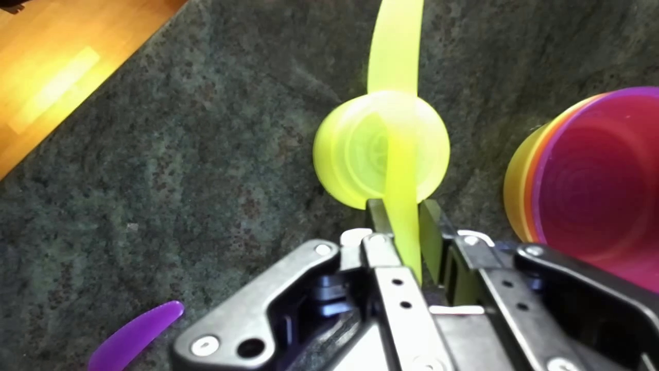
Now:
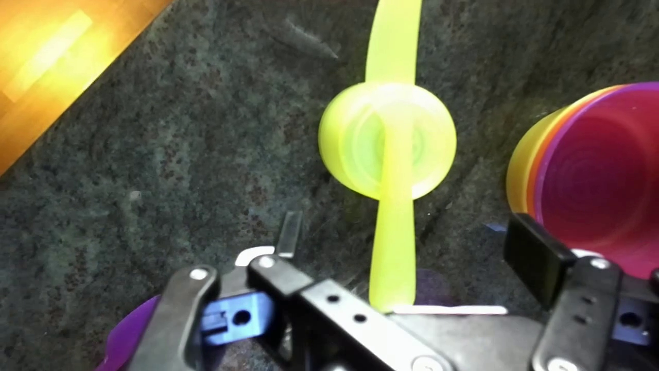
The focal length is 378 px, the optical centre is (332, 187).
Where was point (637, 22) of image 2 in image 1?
[624, 37]
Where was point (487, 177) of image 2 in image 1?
[484, 189]
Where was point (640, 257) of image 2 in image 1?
[645, 269]
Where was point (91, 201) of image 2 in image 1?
[81, 214]
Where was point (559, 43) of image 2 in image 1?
[549, 56]
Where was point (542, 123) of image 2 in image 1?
[536, 132]
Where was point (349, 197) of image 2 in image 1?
[344, 210]
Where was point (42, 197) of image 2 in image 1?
[31, 209]
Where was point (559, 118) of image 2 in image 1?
[552, 125]
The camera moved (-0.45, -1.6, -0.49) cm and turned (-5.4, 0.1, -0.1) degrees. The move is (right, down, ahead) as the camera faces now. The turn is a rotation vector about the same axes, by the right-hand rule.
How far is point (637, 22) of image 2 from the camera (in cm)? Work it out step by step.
Match in image 1: (624, 37)
Lens distortion: small
With the camera's turn undone = (624, 37) rotated by (5.4, -0.1, 0.1) degrees = (636, -5)
Shift in y = -5 - 22 = -27 px
Pixels from centre = -5 - 187 = -192 px
Depth = (focal length * move down - pixels from centre * move ahead) / shift = (378 * (-1.6) - (-192) * (-0.49)) / (-27) = (-604.8 - 94.08) / (-27) = -698.88 / (-27) = 25.9 cm
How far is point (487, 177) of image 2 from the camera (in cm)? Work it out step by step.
Match in image 1: (484, 189)
Lens distortion: small
With the camera's turn undone = (484, 189) rotated by (5.4, -0.1, 0.1) degrees = (484, 154)
Shift in y = 154 - 177 = -23 px
Pixels from centre = 154 - 187 = -33 px
Depth = (focal length * move down - pixels from centre * move ahead) / shift = (378 * (-1.6) - (-33) * (-0.49)) / (-23) = (-604.8 - 16.17) / (-23) = -620.97 / (-23) = 27.0 cm
